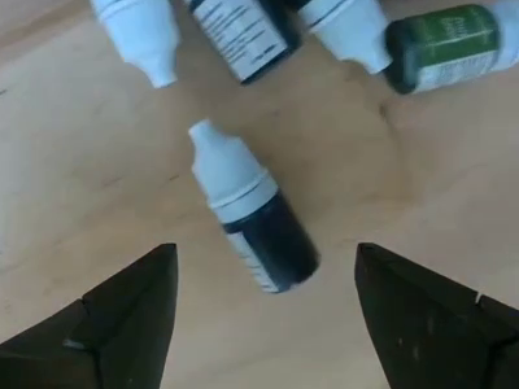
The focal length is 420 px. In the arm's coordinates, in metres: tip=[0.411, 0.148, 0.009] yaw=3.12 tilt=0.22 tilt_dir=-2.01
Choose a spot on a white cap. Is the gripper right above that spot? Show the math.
White cap: at (232, 174)
Where the gripper would land: (276, 265)
Gap right in the image ≈ -0.012 m
Gap up in the image ≈ 0.024 m
Image right, in the arm's axes = (cos(yaw), sin(yaw)) = (cos(3.12), sin(3.12)) = (-1.000, 0.022)
Image up, in the arm's axes = (-sin(yaw), cos(yaw)) = (-0.022, -1.000)
Move = gap right × image right + gap up × image up = -0.012 × (-1.000, 0.022) + 0.024 × (-0.022, -1.000) = (0.011, -0.024) m
New position = tip + move = (0.411, 0.148) + (0.011, -0.024) = (0.422, 0.124) m
Length of the move = √(0.011² + (-0.024)²) = 0.026 m
Lined up (within 0.02 m)? 0.026 ≥ 0.02, so no
